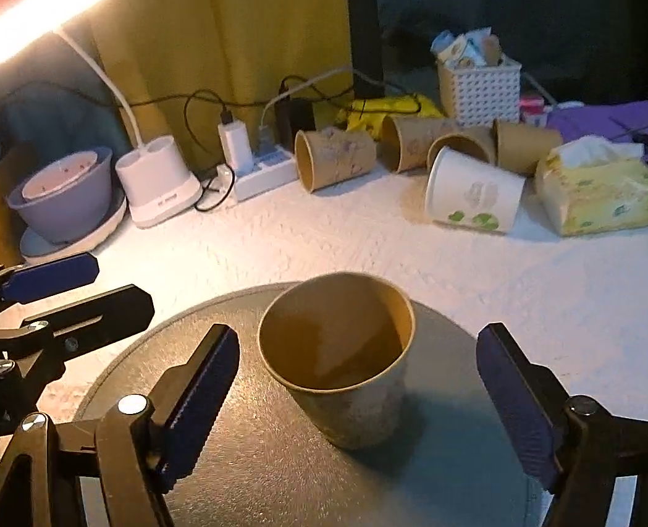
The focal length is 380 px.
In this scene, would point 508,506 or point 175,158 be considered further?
point 175,158

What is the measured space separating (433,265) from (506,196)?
0.09 meters

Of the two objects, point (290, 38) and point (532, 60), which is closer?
point (290, 38)

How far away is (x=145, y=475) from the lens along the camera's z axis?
0.06m

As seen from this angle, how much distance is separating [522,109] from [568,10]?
0.52 metres

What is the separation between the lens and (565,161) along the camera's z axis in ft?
0.97

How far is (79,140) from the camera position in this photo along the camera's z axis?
18.02 inches

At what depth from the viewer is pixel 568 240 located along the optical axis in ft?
0.99

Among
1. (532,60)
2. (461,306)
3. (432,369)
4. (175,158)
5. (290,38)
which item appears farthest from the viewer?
(532,60)

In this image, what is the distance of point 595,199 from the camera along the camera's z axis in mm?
274

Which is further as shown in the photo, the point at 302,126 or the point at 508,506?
the point at 302,126

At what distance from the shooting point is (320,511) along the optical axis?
7.03 inches

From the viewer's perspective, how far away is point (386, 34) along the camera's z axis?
1.693 ft

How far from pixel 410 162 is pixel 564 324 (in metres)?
0.26

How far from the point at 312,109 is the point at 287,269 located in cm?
23.2

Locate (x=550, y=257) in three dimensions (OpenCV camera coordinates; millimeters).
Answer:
(197, -1, 291)

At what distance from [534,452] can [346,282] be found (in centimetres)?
13.5

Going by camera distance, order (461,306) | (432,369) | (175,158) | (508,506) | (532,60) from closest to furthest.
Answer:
(508,506)
(432,369)
(461,306)
(175,158)
(532,60)

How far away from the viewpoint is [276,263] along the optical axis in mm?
357

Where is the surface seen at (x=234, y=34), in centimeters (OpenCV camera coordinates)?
(-11.8, -28.0, 40.4)

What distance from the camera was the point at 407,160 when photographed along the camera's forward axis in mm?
424

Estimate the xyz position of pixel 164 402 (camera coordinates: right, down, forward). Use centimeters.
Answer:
(-3.9, 3.5, 8.4)

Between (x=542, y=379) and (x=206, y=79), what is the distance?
512mm
